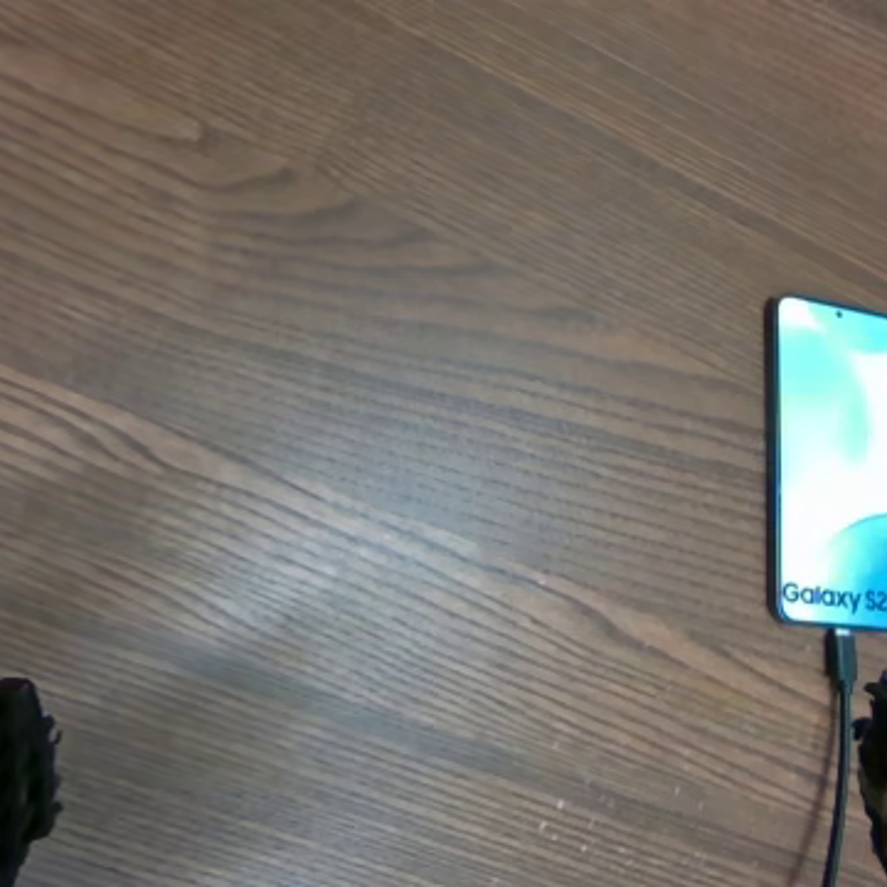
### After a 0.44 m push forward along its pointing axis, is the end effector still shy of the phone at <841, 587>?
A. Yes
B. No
B

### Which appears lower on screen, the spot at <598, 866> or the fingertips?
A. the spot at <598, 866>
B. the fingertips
A

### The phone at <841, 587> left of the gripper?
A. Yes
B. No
B

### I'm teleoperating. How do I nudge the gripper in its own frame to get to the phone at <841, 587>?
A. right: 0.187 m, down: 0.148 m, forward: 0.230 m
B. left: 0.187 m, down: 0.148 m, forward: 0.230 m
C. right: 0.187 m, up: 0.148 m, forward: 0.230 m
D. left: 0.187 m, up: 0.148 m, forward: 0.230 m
A

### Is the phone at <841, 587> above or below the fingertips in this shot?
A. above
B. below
A

